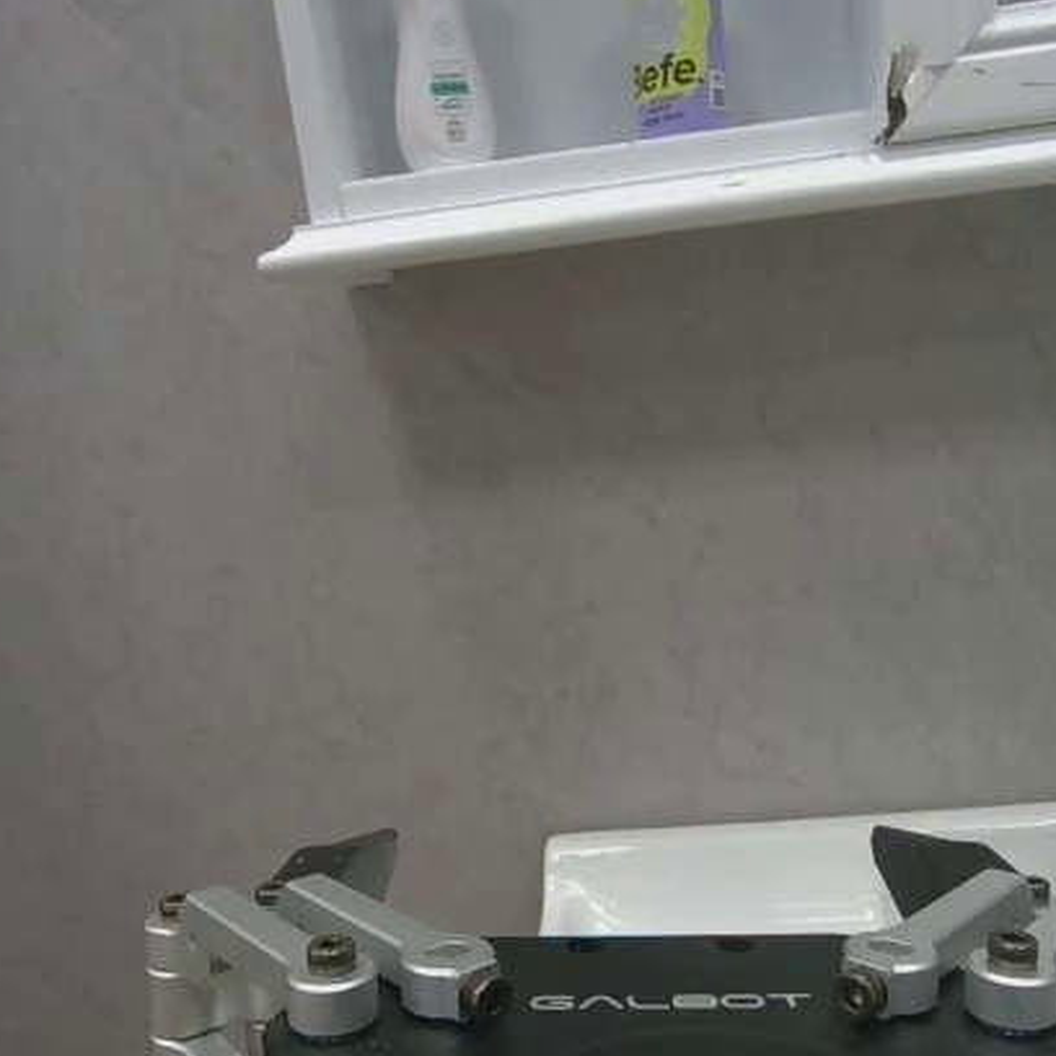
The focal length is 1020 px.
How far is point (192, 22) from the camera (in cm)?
57.2
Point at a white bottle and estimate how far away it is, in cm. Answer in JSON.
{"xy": [443, 110], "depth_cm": 49.9}
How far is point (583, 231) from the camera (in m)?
0.456
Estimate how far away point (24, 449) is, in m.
0.652
